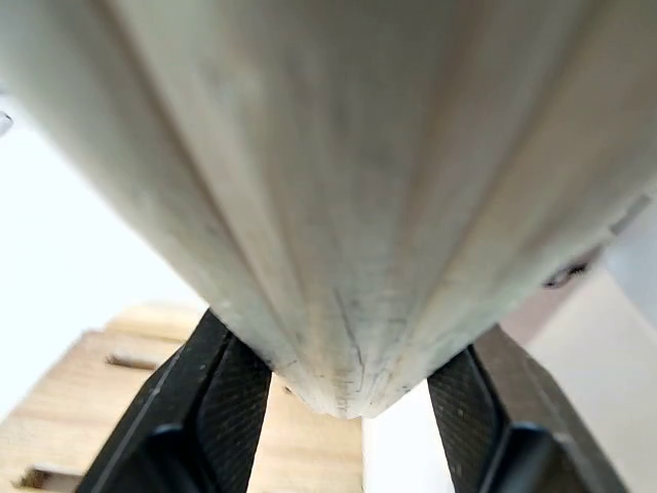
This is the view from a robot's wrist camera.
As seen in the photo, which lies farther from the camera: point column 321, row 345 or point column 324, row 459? Comparing point column 324, row 459 and point column 321, row 345, the more distant object is point column 324, row 459.
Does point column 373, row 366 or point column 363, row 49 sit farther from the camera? From the camera's viewpoint, the farther of point column 373, row 366 and point column 363, row 49 is point column 373, row 366.
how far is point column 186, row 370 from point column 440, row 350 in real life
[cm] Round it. The actual distance between point column 440, row 350 and point column 186, row 370 is close to 5 cm.
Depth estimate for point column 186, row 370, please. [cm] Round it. Point column 186, row 370 sits 6 cm from the camera.
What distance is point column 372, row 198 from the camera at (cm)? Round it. In this image, the depth of point column 372, row 198 is roughly 4 cm.
